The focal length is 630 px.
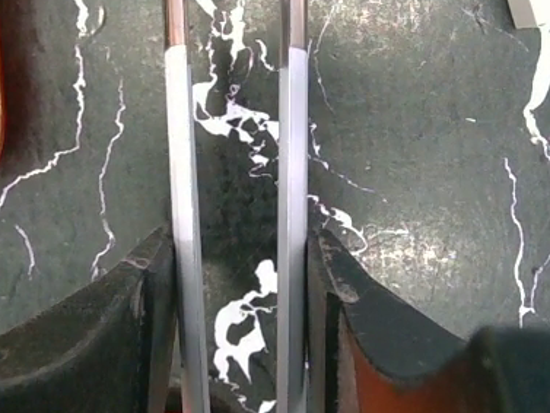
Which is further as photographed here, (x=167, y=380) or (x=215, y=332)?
(x=215, y=332)

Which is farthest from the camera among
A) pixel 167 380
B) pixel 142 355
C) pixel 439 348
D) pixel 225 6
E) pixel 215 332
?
pixel 215 332

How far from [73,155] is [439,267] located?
0.381 ft

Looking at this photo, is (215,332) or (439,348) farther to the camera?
(215,332)

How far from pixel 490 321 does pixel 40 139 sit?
0.15m

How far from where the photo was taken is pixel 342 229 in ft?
0.63

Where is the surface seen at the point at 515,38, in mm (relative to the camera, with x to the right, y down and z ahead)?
(70, -48, 179)

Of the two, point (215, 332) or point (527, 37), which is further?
point (215, 332)

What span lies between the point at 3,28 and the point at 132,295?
11.7cm

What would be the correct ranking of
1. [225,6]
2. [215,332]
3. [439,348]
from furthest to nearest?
1. [215,332]
2. [225,6]
3. [439,348]

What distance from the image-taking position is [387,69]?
0.18 metres

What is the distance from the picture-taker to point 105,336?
84mm

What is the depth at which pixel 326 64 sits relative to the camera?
0.18m

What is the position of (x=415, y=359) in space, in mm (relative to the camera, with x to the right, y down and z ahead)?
(16, 17, 74)

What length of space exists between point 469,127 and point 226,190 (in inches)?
2.92

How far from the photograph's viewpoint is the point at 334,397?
82 millimetres

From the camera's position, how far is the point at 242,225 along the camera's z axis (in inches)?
7.59

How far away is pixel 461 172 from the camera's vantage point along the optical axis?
0.19 meters

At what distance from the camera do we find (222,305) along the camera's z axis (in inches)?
7.84

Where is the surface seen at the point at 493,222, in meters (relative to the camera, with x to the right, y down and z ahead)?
(0.066, 0.005, 0.192)

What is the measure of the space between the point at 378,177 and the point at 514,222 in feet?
0.14

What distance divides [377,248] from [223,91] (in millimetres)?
66

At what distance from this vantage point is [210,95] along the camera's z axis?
0.18 m
